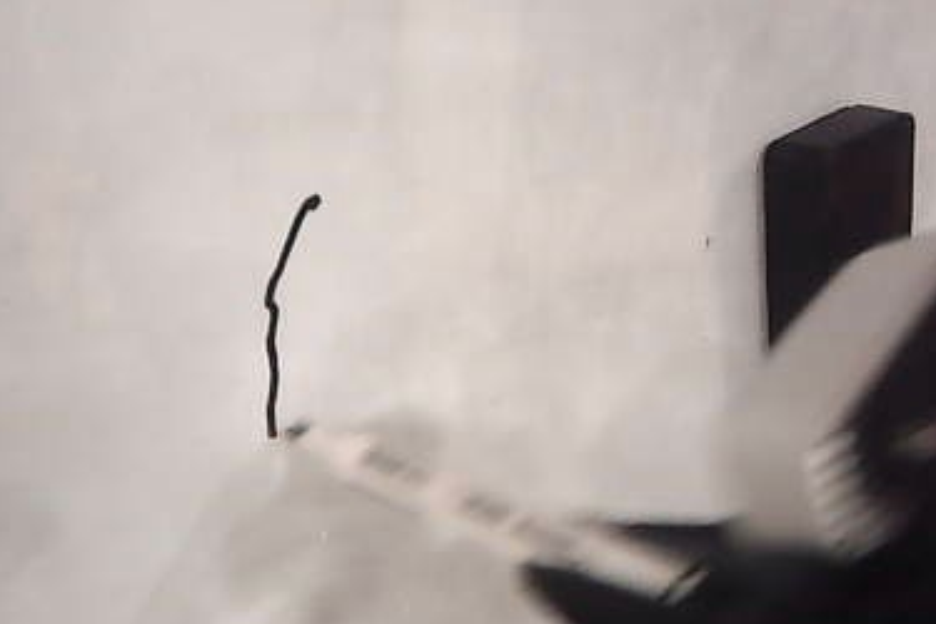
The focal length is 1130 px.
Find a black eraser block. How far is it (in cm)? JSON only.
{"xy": [834, 178], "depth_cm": 39.2}
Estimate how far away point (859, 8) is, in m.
0.40
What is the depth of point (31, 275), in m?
0.28
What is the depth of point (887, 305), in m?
0.18
